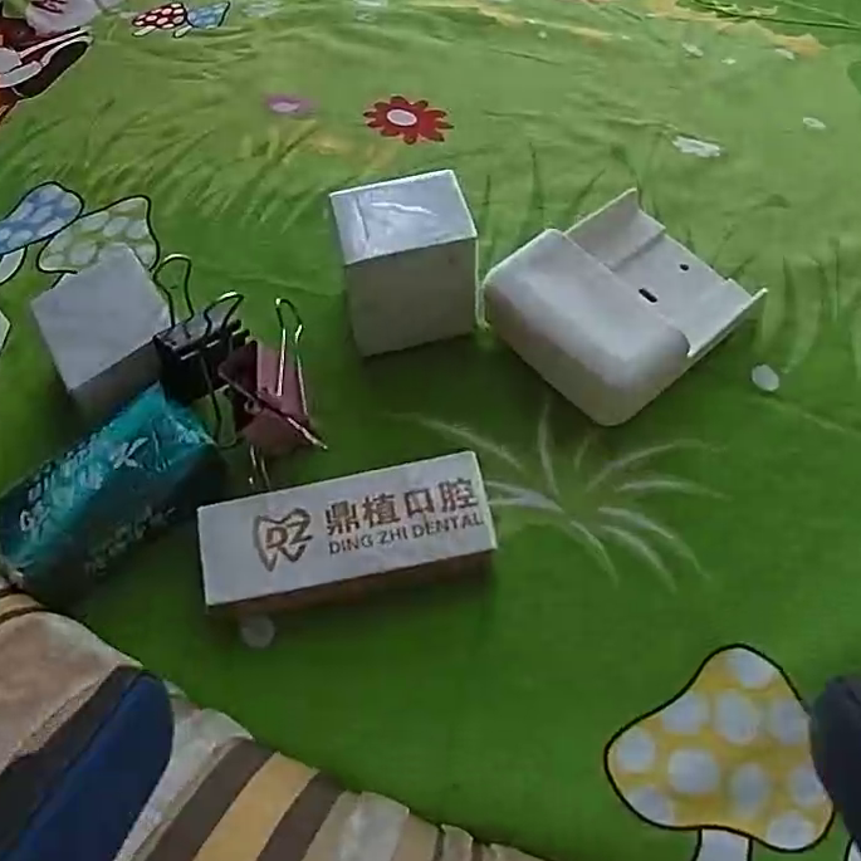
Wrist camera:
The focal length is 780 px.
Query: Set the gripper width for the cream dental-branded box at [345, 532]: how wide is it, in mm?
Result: 33 mm
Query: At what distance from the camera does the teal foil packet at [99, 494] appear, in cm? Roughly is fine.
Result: 19 cm
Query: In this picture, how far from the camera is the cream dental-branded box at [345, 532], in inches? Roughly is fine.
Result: 8 in
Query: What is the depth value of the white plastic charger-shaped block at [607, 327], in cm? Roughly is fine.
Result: 23 cm
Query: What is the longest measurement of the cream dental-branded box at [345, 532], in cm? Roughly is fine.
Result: 8 cm
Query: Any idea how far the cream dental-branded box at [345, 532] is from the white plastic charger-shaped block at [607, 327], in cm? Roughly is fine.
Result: 10 cm
